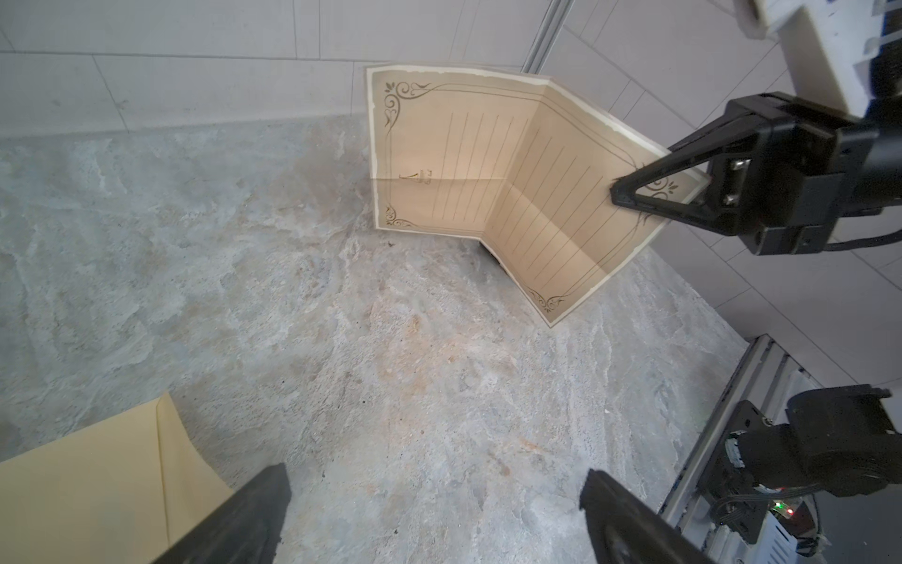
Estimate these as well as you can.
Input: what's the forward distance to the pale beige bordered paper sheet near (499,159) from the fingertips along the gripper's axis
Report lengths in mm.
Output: about 268mm
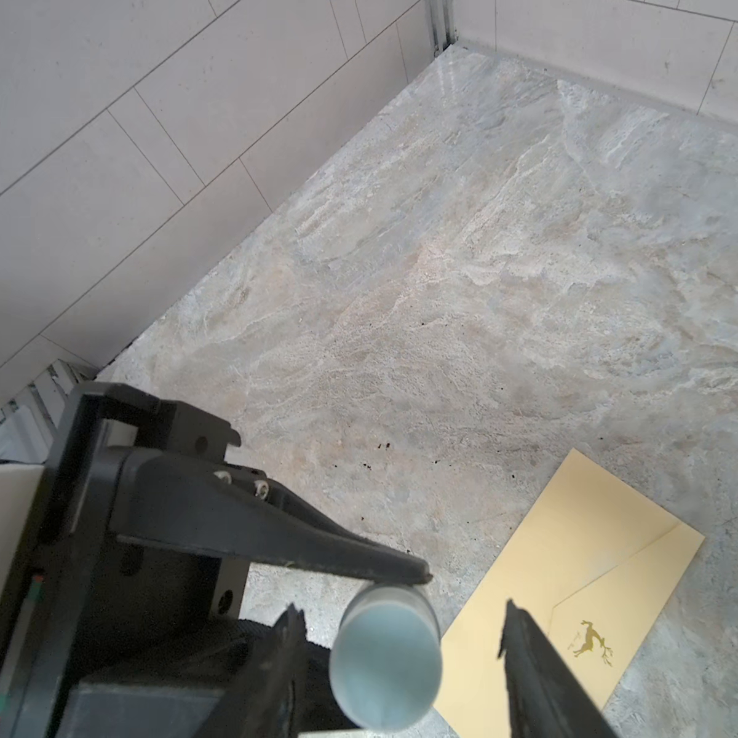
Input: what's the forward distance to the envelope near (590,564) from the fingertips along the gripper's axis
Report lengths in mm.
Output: about 170mm
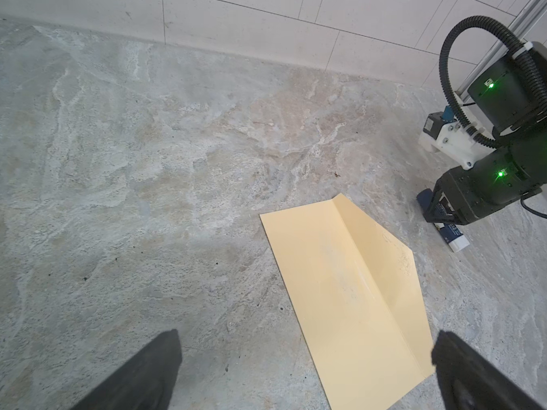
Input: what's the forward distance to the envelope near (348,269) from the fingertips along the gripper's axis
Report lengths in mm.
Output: about 193mm
